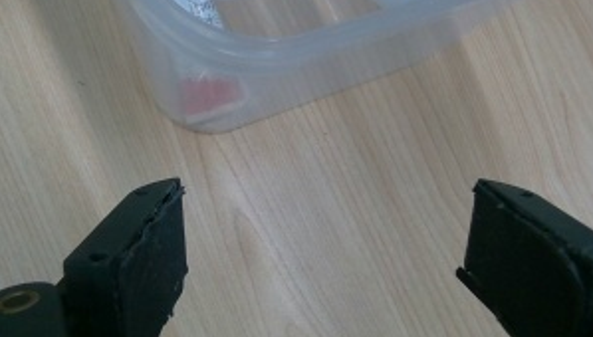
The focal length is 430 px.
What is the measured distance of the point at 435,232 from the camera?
0.780 feet

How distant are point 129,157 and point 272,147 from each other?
68 millimetres

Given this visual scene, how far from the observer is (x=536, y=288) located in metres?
0.078

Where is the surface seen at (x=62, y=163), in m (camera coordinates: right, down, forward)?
(-0.100, -0.002, 0.181)

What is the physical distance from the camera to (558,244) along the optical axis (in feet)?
0.243

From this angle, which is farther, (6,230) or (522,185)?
(522,185)

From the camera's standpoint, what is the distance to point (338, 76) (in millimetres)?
228

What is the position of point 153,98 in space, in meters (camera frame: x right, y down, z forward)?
(-0.067, -0.033, 0.200)

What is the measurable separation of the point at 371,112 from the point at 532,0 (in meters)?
0.153

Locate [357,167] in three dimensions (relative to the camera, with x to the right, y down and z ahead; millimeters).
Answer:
(32, 0, 230)

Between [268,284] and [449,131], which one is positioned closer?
[268,284]

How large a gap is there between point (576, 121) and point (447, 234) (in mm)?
130

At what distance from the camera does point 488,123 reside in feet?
0.864

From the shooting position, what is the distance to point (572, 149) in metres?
0.281

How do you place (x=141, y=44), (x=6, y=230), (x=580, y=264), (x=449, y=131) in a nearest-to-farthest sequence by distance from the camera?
(x=580, y=264), (x=6, y=230), (x=141, y=44), (x=449, y=131)

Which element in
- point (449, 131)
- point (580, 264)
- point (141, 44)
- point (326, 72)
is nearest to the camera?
point (580, 264)

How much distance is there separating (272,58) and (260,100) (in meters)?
0.096

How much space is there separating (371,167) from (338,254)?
50 millimetres

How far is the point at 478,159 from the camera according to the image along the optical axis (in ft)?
0.841

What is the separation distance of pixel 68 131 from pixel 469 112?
217mm

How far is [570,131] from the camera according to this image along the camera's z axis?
28.3cm

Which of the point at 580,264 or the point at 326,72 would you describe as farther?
the point at 326,72

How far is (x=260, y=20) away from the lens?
0.733 ft
